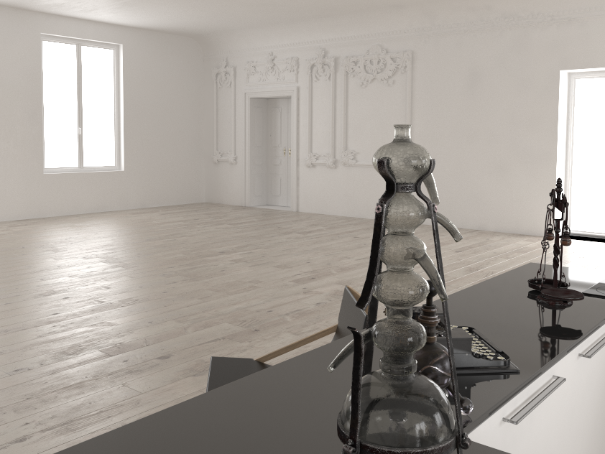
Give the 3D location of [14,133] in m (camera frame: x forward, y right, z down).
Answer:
(11.39, -5.22, -1.70)

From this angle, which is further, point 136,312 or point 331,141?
point 331,141

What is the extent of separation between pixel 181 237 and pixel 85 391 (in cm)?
595

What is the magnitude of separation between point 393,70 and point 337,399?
1050 cm

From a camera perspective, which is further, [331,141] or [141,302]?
[331,141]

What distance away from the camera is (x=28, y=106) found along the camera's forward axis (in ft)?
37.8

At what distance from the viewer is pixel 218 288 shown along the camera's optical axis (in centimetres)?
647

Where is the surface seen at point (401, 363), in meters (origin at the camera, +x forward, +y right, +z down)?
(1.17, 0.18, 0.25)

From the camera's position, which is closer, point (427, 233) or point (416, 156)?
point (416, 156)

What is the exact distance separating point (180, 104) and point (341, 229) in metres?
5.67

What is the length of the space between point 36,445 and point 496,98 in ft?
29.5

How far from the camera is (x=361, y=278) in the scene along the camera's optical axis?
6.99m

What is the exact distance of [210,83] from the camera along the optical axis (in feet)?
47.8

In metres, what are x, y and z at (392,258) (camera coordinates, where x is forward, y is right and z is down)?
(1.13, 0.16, 0.05)

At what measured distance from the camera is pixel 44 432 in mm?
3332

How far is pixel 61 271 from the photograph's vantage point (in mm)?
7199

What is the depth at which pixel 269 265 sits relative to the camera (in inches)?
301

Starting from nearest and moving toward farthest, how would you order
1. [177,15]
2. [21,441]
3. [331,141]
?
[21,441]
[177,15]
[331,141]

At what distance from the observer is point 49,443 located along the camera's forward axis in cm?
322

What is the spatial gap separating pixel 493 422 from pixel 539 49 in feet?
31.0

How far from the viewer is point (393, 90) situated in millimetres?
11521

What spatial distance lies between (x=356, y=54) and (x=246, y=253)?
536 centimetres

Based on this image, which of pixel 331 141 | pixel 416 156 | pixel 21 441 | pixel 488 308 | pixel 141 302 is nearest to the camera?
pixel 416 156
